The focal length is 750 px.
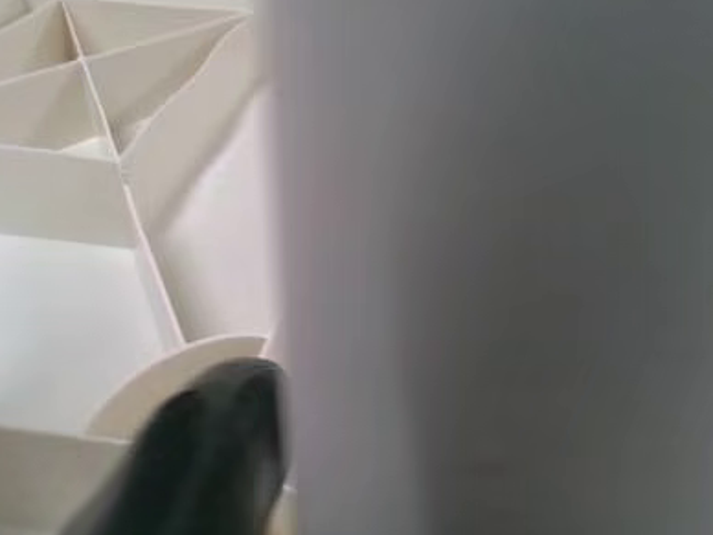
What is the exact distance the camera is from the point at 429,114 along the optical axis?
0.200ft

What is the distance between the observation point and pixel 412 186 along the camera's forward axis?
2.41 inches

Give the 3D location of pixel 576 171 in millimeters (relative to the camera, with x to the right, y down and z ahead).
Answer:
(16, -7, 53)

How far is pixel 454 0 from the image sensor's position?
0.056 m

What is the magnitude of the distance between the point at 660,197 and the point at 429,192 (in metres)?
0.017

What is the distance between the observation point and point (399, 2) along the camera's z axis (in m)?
0.067

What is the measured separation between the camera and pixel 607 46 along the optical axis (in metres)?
0.050

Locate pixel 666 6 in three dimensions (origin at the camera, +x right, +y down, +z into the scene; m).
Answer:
(0.019, -0.016, 0.046)

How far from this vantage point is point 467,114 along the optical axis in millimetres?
56

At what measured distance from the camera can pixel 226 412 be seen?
76mm

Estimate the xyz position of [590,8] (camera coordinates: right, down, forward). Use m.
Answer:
(0.015, -0.017, 0.048)

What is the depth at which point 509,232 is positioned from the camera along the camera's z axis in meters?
0.055

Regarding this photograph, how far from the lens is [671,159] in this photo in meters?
0.052
